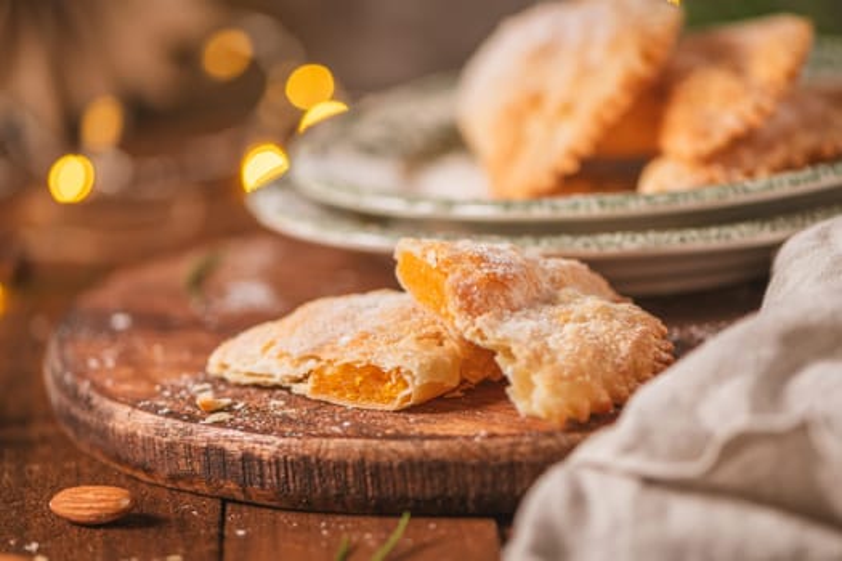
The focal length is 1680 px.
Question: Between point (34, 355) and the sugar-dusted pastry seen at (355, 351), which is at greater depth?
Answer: point (34, 355)

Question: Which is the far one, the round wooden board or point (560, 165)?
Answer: point (560, 165)

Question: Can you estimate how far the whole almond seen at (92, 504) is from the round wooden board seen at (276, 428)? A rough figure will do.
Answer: approximately 0.05 meters

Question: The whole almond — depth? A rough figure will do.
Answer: approximately 0.45 meters

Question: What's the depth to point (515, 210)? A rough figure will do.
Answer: approximately 0.55 meters

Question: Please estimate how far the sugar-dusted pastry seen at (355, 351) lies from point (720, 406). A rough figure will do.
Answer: approximately 0.11 meters

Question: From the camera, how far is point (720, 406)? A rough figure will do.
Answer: approximately 0.39 meters

